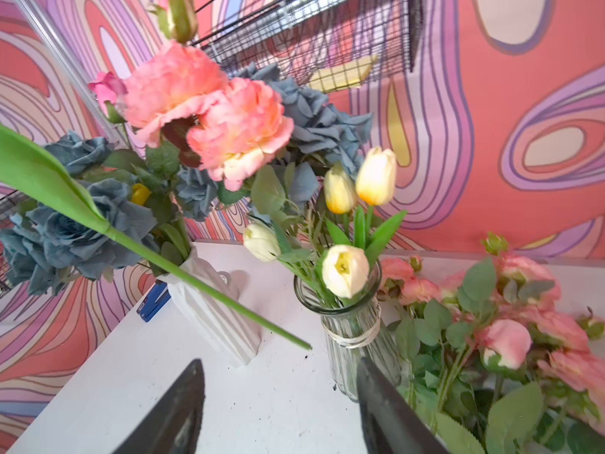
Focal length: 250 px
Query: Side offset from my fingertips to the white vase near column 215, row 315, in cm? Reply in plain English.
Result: Something like 11 cm left.
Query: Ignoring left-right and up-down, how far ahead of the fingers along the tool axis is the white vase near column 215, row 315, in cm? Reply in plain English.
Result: About 25 cm along the axis.
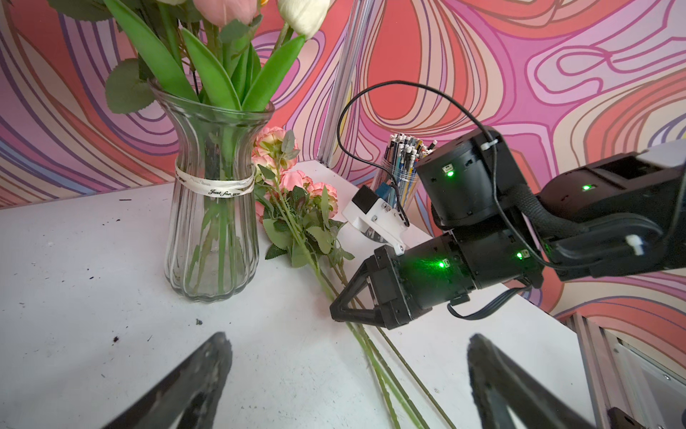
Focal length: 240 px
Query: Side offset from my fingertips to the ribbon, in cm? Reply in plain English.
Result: Something like 12 cm left.
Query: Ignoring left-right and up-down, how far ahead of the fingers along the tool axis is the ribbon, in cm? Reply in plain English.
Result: About 14 cm along the axis.
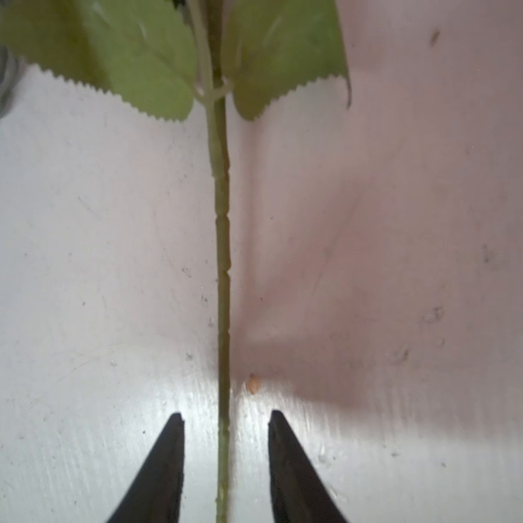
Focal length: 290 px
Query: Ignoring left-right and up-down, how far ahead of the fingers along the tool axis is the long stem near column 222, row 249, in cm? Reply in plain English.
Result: About 3 cm along the axis.
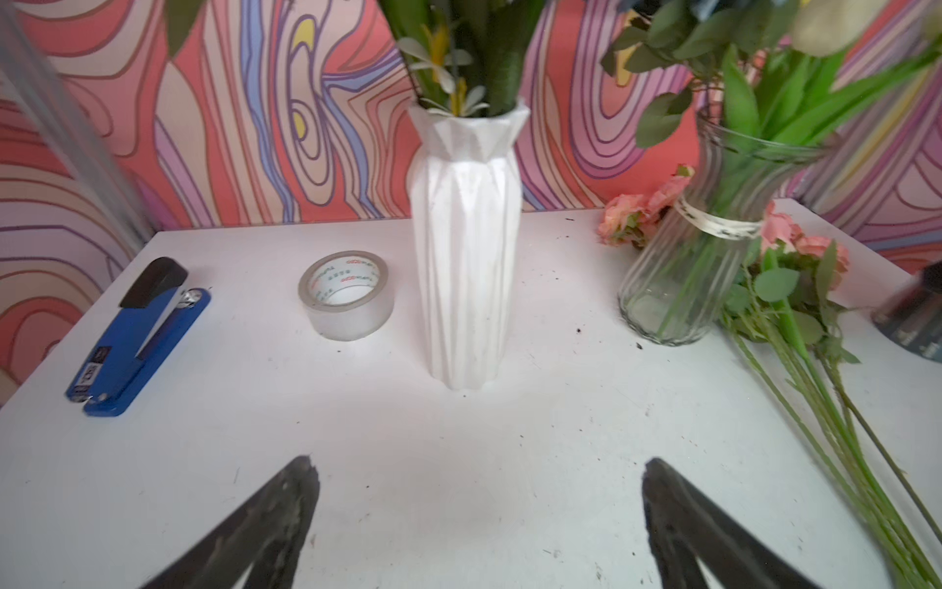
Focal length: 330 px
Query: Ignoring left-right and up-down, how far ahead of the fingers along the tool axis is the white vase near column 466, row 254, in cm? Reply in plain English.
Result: About 14 cm along the axis.
